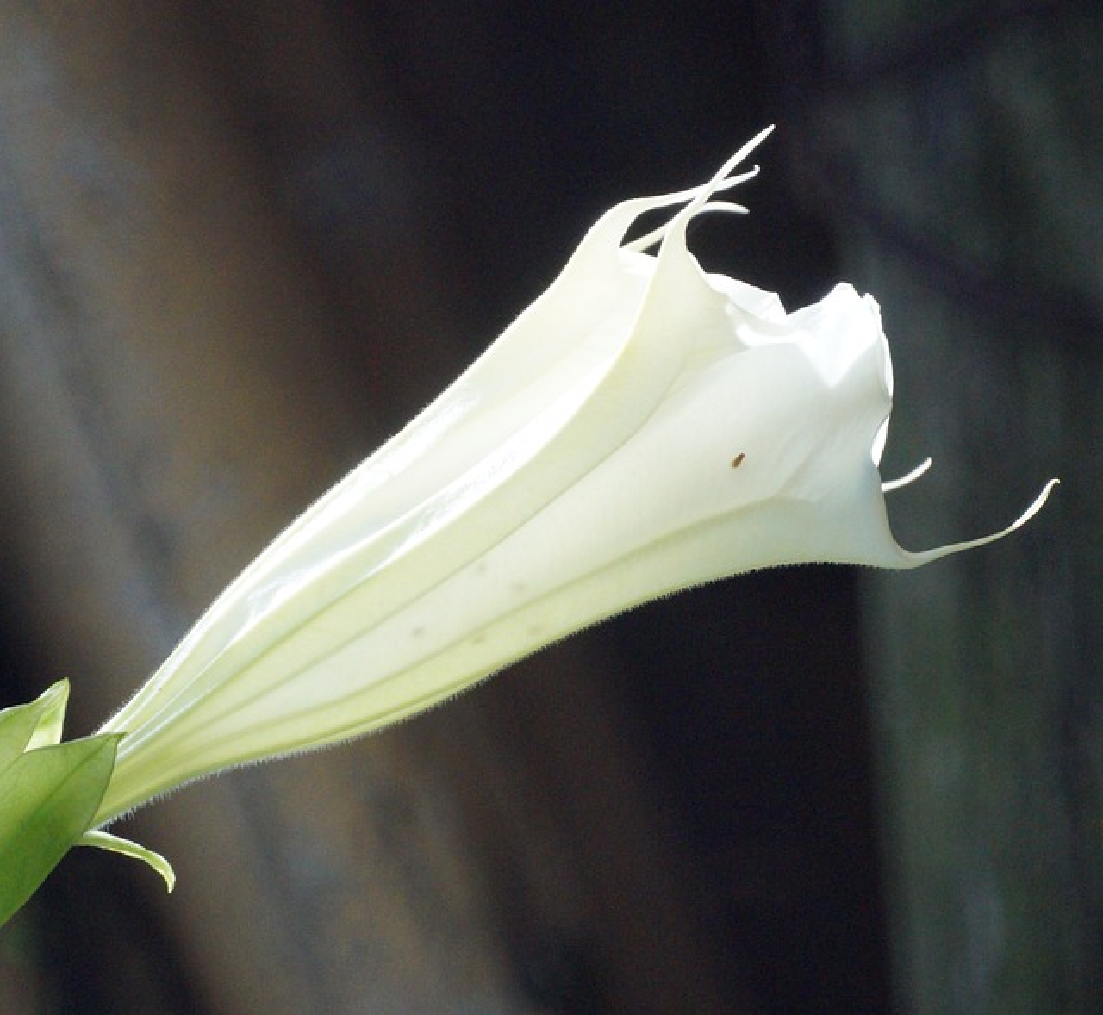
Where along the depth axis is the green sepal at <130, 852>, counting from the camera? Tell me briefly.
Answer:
30.7 centimeters, roughly.
